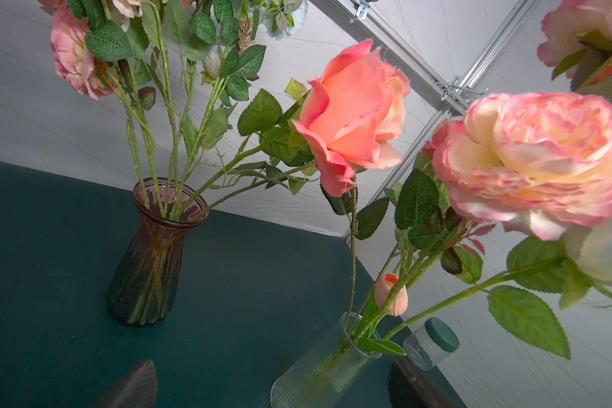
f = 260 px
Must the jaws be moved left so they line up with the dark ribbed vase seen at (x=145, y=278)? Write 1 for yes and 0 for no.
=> 1
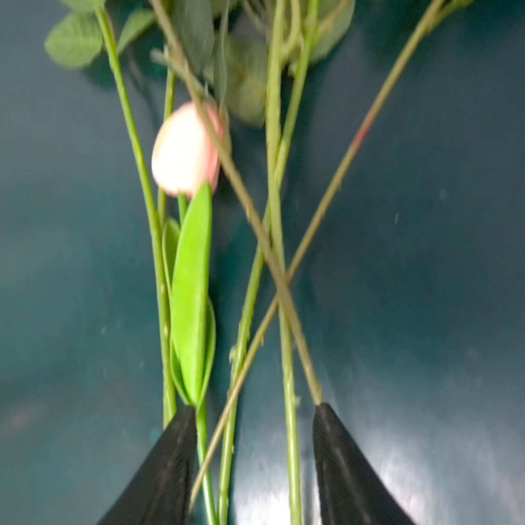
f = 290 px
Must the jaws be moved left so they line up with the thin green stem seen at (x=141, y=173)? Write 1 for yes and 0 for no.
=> 1
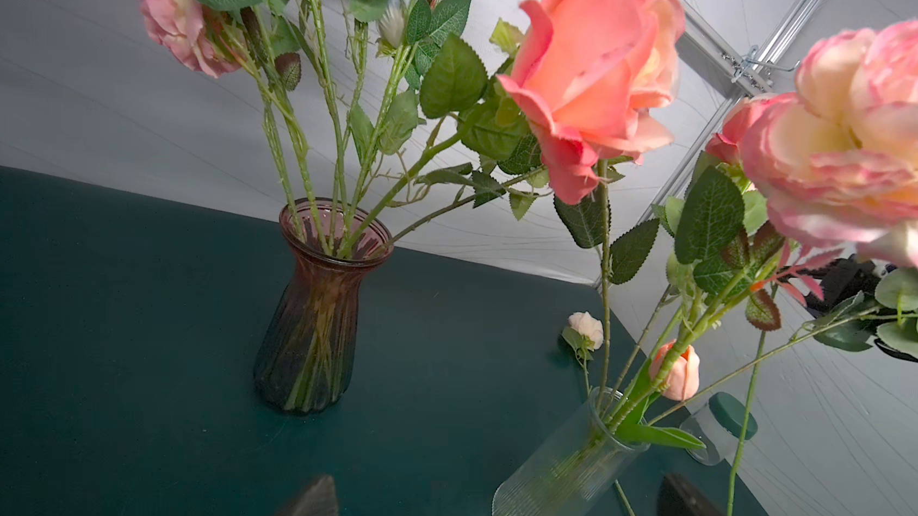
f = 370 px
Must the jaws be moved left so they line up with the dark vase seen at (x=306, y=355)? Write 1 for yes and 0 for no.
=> 1
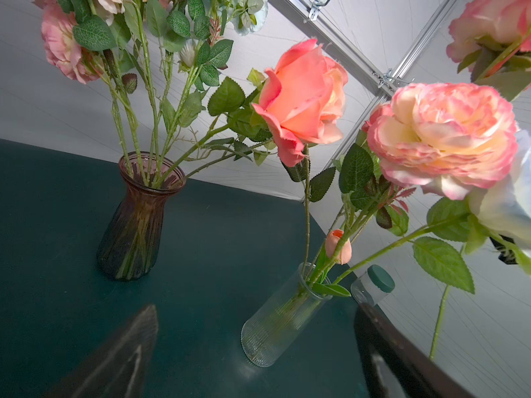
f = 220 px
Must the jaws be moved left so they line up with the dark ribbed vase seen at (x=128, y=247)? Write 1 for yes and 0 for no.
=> 1
